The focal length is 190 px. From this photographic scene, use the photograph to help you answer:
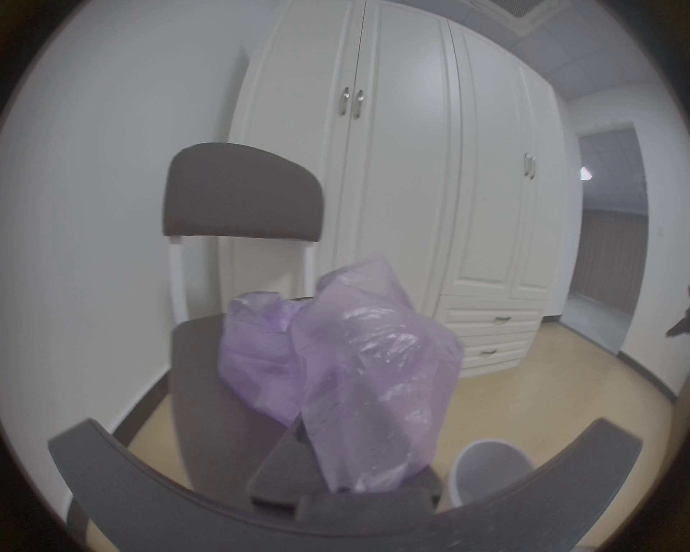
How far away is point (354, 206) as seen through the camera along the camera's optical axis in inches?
21.70

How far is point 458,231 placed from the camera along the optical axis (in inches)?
23.18

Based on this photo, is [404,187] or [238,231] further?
[404,187]

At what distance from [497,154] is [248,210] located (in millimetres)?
882

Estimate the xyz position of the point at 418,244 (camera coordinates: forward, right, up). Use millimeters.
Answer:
(593, 247, 110)

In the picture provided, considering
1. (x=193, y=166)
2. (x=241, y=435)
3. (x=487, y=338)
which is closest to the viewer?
(x=241, y=435)

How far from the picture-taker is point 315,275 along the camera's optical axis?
1.967 feet

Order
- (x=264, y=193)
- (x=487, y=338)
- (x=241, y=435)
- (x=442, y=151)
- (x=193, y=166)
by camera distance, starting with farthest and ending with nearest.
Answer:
(x=487, y=338), (x=442, y=151), (x=264, y=193), (x=193, y=166), (x=241, y=435)

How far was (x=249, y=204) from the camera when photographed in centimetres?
35.3

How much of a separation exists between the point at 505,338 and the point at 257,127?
1.382 meters

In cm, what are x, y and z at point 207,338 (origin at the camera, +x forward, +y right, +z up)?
(26.1, -23.2, -10.4)

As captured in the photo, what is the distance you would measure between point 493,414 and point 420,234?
0.826 meters

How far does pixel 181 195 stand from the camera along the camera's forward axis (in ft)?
0.820

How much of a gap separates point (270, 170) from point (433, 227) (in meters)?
0.519

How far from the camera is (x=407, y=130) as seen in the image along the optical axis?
0.492m

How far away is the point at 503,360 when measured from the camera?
2.564 ft

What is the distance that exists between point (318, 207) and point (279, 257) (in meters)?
0.202

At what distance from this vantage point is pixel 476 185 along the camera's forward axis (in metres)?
0.546

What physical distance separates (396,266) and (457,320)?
36.2 centimetres

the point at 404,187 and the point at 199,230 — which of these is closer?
the point at 199,230

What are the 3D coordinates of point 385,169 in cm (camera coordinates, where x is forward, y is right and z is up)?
(52.6, 12.8, 33.5)

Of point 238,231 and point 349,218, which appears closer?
point 238,231

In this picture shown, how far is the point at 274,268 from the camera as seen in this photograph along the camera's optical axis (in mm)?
579
